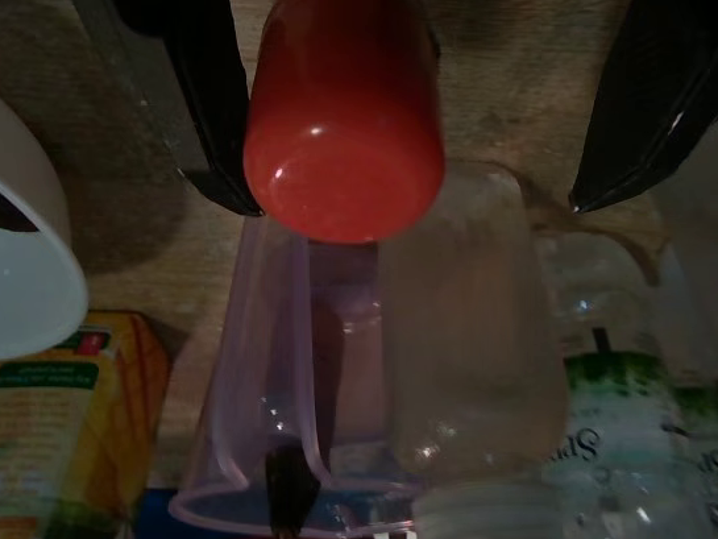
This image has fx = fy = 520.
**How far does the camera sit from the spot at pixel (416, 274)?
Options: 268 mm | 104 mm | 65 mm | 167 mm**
167 mm

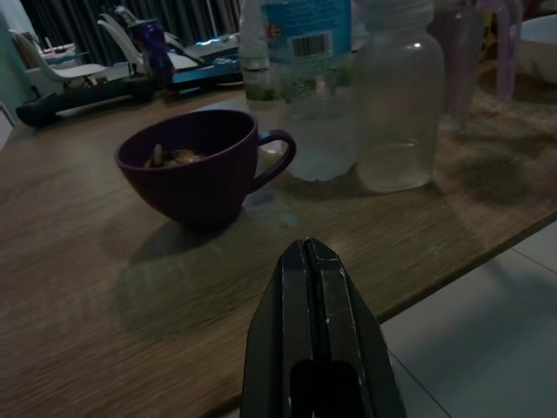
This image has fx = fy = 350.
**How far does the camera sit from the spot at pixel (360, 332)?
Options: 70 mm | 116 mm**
70 mm

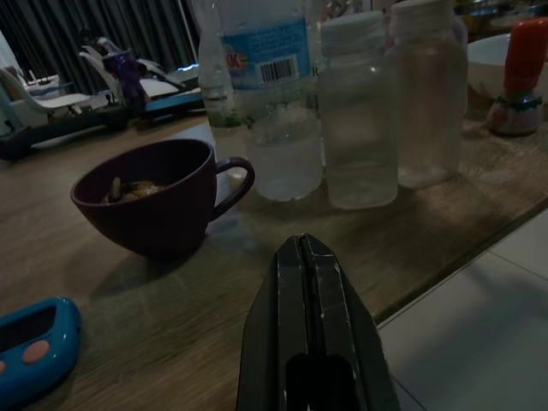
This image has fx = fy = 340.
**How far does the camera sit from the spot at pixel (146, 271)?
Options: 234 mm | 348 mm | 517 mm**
234 mm

